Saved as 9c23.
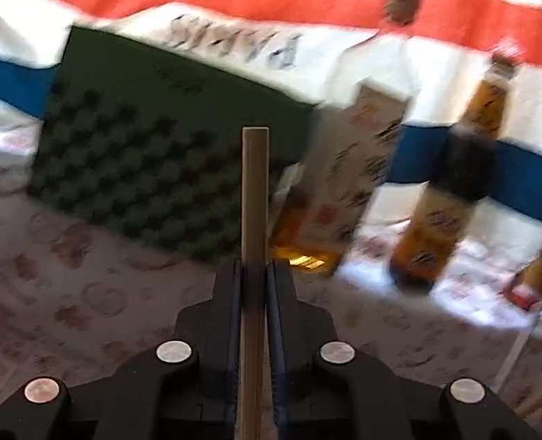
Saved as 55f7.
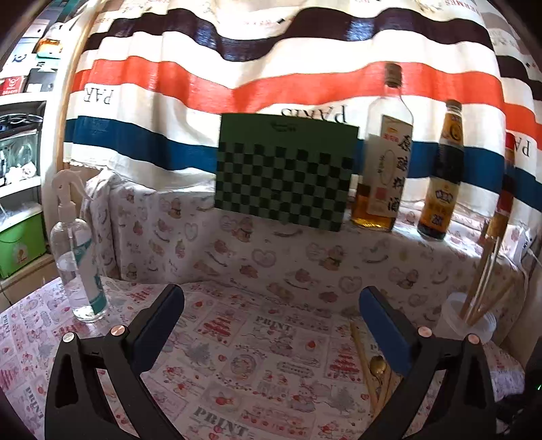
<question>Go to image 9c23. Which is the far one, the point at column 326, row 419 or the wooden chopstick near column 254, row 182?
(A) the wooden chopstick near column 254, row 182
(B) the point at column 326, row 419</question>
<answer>(A)</answer>
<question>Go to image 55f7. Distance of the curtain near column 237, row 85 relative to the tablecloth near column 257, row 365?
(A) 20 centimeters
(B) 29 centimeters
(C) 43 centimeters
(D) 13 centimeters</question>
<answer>(C)</answer>
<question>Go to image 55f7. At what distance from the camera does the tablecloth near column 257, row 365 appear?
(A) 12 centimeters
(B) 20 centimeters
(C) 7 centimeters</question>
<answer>(B)</answer>
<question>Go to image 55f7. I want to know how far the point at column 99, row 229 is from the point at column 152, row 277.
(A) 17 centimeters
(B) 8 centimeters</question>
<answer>(A)</answer>
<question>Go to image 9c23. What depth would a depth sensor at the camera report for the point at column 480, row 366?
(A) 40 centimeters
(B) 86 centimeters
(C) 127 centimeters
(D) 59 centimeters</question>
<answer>(A)</answer>
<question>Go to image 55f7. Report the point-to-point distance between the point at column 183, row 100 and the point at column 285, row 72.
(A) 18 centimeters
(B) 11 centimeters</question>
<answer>(A)</answer>
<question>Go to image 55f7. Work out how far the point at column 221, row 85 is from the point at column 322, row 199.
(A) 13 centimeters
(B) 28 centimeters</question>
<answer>(B)</answer>
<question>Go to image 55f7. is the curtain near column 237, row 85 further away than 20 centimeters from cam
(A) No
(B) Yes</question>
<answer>(B)</answer>
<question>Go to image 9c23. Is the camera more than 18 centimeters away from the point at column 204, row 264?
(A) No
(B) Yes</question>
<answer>(B)</answer>
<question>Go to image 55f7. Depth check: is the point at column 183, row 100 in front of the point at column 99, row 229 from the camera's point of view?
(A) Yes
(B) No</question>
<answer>(A)</answer>
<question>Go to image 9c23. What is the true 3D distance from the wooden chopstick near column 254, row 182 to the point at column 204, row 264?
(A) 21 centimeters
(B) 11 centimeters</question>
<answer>(A)</answer>
